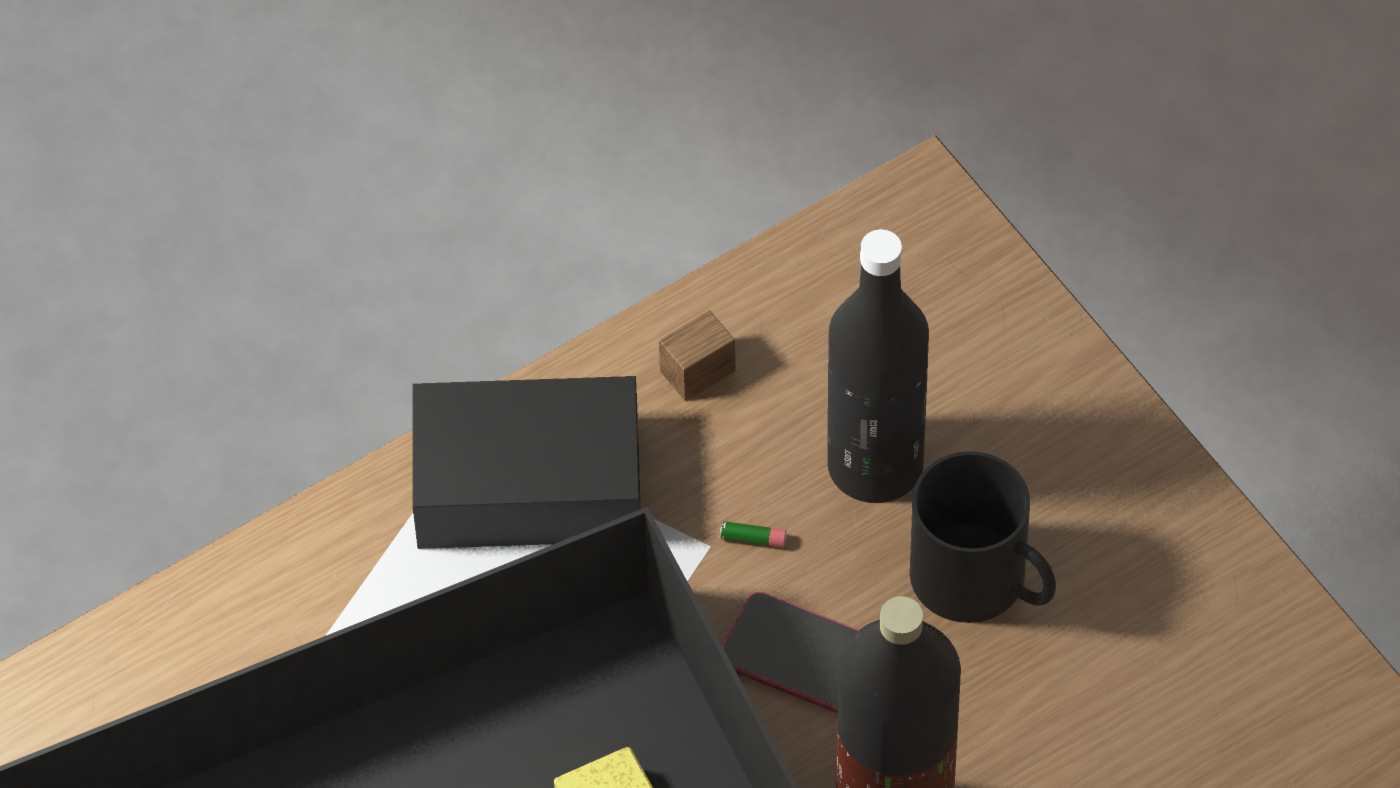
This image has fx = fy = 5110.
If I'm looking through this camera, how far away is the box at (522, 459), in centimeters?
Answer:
~396 cm
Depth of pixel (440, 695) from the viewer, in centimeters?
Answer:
~392 cm
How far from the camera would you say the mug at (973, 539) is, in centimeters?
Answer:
~398 cm
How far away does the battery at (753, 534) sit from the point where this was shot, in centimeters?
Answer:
~398 cm
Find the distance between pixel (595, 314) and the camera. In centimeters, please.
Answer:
~490 cm
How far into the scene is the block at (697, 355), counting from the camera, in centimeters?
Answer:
~403 cm
